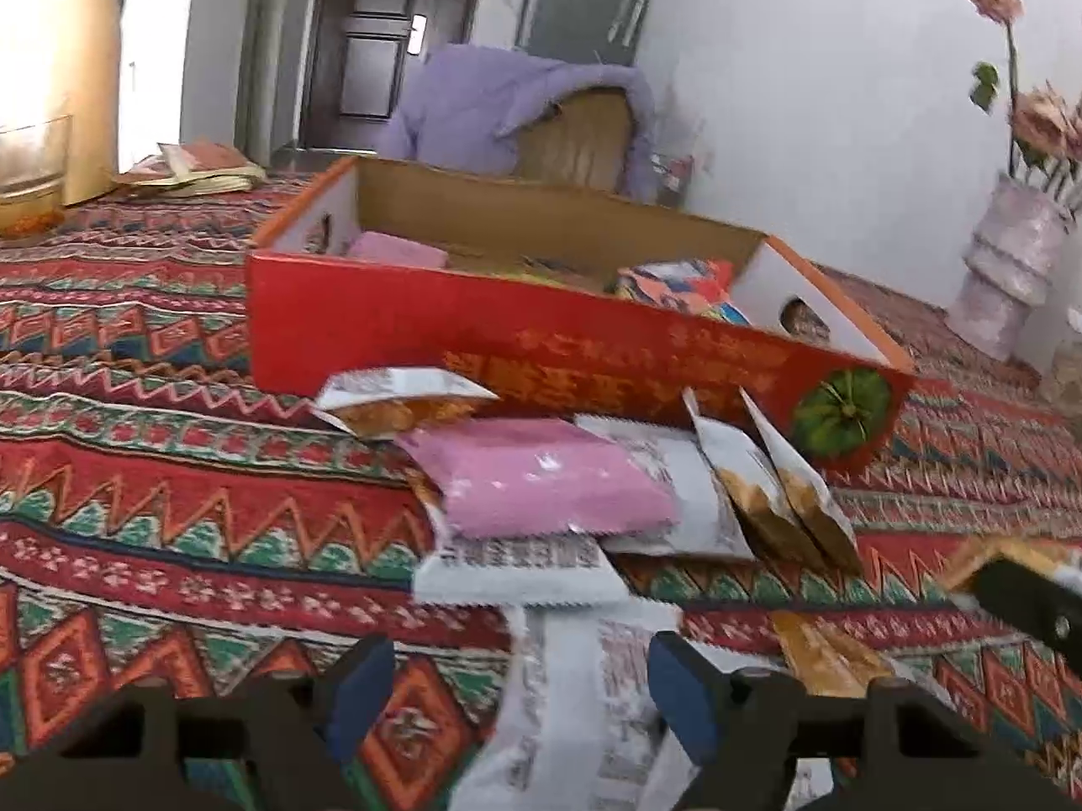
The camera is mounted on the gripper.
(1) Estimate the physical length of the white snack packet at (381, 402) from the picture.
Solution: I'd put the white snack packet at (381, 402) at 0.063 metres.
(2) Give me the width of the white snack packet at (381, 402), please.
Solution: Maybe 0.022 metres.
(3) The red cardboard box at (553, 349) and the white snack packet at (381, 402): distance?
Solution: 0.085 metres or so.
